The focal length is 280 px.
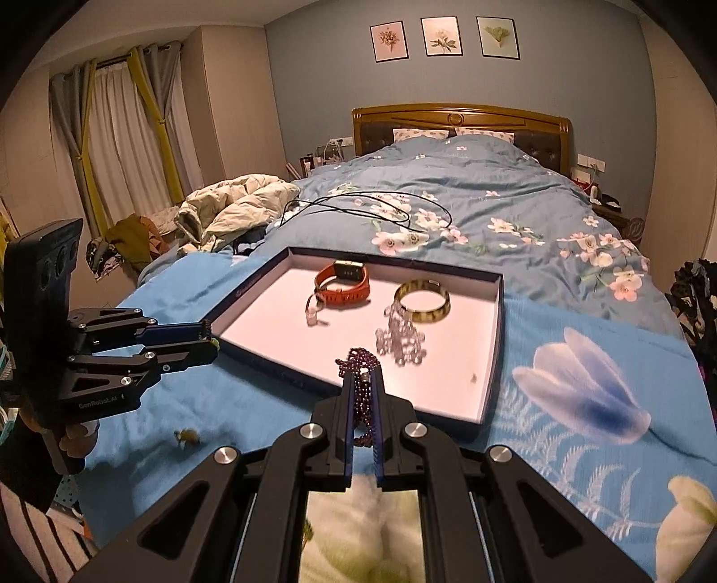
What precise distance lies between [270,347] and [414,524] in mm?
217

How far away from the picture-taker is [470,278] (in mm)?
296

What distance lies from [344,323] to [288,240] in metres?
0.404

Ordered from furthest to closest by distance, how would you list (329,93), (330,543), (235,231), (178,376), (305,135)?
(305,135) > (329,93) > (235,231) > (178,376) > (330,543)

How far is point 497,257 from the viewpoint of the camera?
0.583m

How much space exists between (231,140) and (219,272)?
93.90 inches

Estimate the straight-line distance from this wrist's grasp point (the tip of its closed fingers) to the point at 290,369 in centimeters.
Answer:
10.5

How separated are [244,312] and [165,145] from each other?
258.8cm

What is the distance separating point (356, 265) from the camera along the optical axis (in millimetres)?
336

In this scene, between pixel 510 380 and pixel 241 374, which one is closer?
pixel 510 380

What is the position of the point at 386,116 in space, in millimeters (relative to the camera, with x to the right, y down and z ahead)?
(220, -1625, 1877)

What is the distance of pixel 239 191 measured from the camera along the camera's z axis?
910mm

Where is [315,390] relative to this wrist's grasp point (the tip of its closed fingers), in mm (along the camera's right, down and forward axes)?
(-38, 30, 91)

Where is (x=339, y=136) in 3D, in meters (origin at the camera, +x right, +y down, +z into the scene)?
(-0.203, -1.678, 2.258)

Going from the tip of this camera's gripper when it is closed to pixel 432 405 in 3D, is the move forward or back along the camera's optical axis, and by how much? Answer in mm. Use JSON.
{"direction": "forward", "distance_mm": 76}

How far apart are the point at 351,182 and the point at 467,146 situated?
40.47 inches

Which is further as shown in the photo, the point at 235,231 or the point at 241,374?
the point at 235,231

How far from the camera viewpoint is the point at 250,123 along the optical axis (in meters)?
2.105

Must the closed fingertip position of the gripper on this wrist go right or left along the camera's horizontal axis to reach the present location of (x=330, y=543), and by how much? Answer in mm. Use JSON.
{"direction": "left", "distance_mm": 20}

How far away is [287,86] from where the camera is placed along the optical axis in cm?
207.2

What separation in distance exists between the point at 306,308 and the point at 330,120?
8.636 ft

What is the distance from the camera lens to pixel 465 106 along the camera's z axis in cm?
155.7

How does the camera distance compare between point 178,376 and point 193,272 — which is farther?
point 193,272

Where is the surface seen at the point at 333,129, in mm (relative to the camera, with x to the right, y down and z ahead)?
(-255, -1744, 2231)

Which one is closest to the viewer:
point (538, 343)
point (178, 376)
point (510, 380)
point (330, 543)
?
point (330, 543)

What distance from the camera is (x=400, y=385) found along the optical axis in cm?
22.3

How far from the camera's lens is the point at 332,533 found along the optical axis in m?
0.134
